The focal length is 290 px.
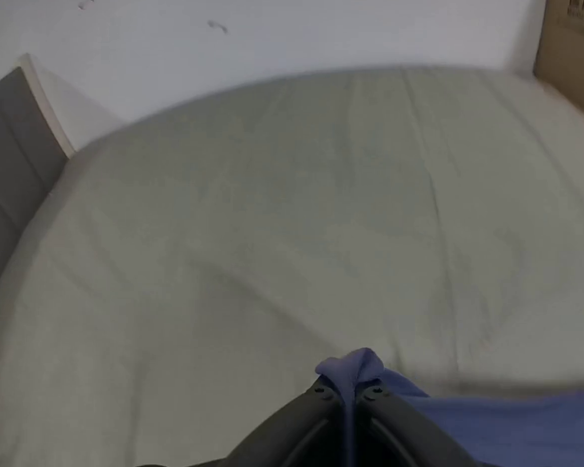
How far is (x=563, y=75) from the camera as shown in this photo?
0.465 m

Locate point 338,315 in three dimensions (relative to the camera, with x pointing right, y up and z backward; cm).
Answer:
(3.6, -6.6, -21.9)

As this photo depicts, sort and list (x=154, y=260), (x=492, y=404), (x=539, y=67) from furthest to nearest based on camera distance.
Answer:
(x=539, y=67) > (x=154, y=260) > (x=492, y=404)

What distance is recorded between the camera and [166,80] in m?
0.661

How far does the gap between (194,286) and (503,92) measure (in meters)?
0.702

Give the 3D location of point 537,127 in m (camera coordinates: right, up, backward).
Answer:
(0.427, 0.207, -0.358)

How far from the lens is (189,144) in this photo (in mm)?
488

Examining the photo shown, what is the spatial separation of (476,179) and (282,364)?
297mm

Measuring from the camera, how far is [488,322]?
7.13 inches

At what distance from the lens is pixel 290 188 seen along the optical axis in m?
0.336

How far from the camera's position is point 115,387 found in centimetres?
21.3

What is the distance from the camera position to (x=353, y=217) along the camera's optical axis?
28.5cm

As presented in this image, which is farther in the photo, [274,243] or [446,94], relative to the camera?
[446,94]

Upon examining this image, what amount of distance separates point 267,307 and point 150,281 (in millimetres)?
143

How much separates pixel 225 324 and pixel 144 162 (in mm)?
397

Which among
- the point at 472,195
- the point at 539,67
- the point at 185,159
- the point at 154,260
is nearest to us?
the point at 472,195

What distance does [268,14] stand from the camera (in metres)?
0.561

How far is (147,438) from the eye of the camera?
0.178 meters

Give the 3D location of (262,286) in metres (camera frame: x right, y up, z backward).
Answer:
(-0.027, -0.047, -0.253)

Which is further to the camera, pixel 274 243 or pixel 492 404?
pixel 274 243

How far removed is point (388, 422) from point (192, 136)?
21.54 inches

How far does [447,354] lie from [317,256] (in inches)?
5.60

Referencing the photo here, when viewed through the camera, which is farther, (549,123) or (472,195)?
(549,123)
